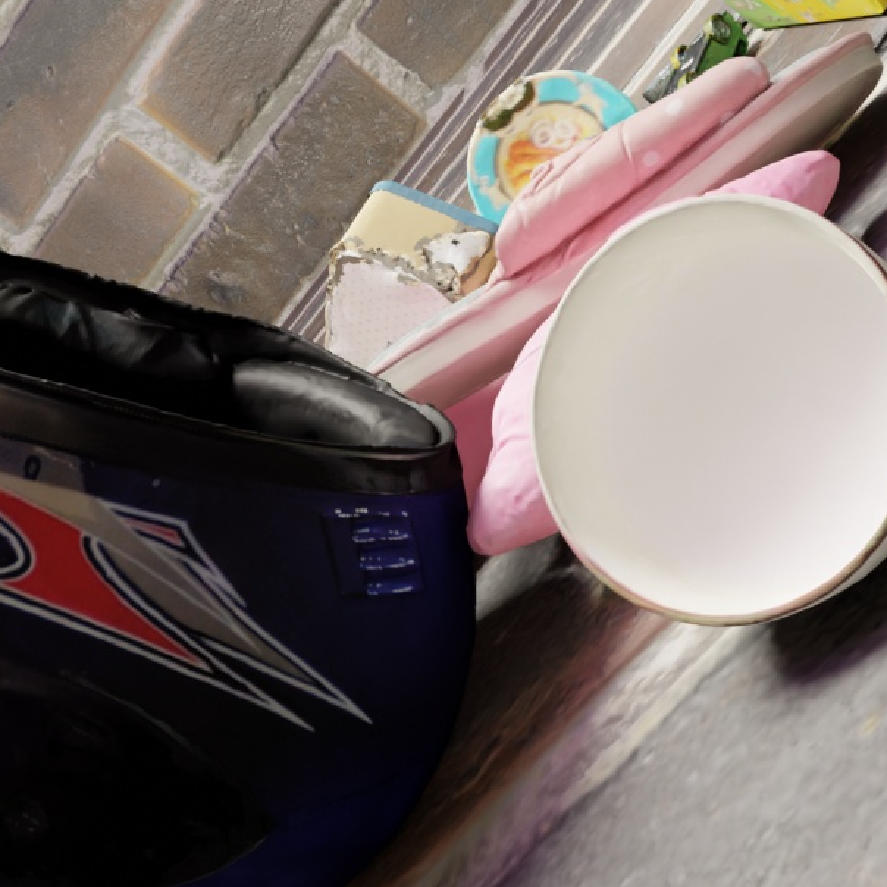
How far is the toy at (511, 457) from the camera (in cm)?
51.1
